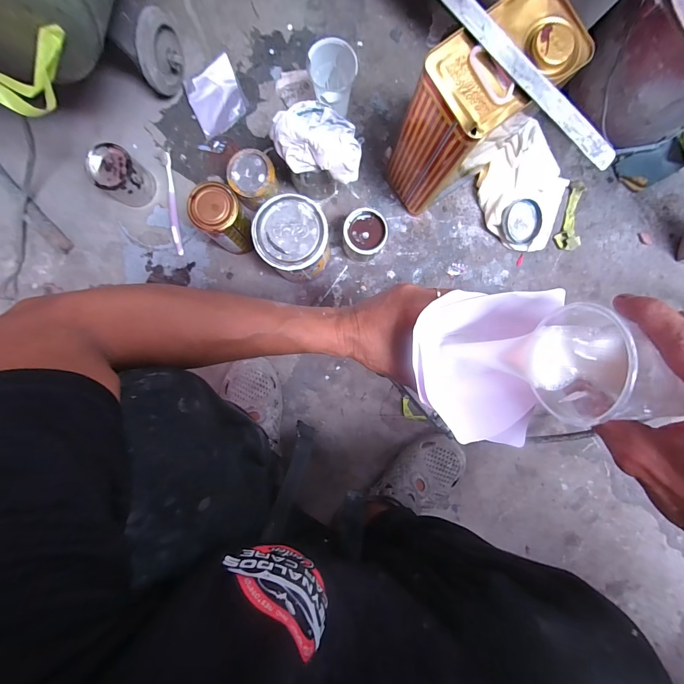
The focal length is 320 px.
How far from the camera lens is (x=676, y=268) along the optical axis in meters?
0.62

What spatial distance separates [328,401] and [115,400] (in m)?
0.45

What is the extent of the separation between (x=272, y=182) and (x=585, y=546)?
0.89 metres

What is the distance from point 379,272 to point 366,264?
1.11 inches

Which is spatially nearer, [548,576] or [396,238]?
[548,576]

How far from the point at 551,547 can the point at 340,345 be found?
0.67 metres

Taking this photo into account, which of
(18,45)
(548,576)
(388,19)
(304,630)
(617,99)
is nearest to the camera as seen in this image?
(304,630)

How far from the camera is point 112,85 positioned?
22.62 inches

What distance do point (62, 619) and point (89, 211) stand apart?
65.8cm

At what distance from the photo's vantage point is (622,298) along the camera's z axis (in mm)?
196

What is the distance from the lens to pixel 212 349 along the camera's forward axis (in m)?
0.26

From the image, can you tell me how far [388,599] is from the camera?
0.838ft

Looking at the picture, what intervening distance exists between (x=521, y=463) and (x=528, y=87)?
0.59 metres

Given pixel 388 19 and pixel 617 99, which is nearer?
pixel 617 99

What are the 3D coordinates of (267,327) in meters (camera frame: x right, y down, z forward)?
(-0.063, -0.012, 0.273)

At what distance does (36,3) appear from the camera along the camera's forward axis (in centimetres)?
30.9

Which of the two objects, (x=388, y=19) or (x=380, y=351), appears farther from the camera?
(x=388, y=19)

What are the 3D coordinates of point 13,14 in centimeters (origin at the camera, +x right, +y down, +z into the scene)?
(-32.0, -31.9, 31.5)

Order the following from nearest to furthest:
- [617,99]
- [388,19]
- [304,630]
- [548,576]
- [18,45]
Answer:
[304,630], [548,576], [18,45], [617,99], [388,19]

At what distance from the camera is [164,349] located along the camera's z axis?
241 mm

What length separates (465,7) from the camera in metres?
0.33

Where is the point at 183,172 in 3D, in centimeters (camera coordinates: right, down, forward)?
(-28.8, -30.8, 58.6)

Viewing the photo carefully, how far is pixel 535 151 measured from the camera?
21.83 inches
